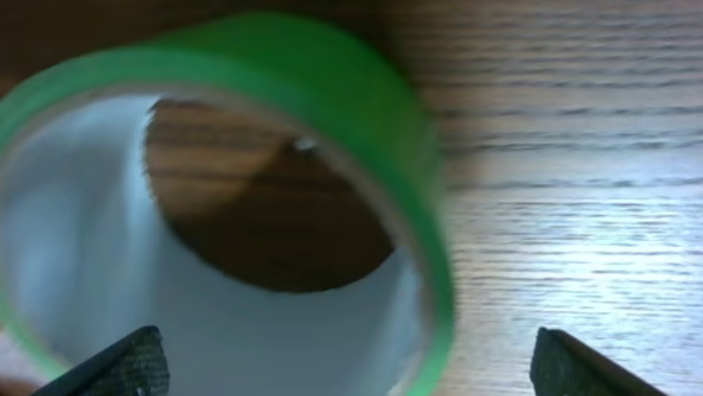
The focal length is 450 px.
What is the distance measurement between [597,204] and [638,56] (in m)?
0.038

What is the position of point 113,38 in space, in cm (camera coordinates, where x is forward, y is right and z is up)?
(11.4, -6.1, 4.1)

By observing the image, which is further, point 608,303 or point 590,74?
point 608,303

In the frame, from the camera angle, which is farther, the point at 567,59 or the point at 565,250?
the point at 565,250

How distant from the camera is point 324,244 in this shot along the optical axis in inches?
5.31

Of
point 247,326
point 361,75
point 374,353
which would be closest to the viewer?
point 361,75

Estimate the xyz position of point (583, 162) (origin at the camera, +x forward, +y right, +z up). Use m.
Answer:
(0.113, 0.059, 0.009)

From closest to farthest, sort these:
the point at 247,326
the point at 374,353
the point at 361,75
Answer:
the point at 361,75 < the point at 374,353 < the point at 247,326

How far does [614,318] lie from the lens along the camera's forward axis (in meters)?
0.135

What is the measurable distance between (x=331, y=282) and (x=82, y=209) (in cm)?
7.1

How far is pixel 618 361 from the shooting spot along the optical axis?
142mm

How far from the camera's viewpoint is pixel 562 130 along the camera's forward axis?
4.34 inches

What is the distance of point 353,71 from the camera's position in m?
0.086

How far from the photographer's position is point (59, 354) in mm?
93

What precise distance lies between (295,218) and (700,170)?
10.6cm

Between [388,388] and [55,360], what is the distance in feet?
0.224

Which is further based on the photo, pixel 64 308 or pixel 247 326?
pixel 247 326

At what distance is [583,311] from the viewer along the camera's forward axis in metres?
0.135

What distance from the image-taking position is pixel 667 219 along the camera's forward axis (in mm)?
118

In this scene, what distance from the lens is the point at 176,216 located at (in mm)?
137

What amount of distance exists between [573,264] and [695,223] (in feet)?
0.103

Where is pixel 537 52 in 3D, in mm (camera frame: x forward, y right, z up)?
(102, 43, 34)

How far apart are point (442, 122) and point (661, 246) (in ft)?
0.228
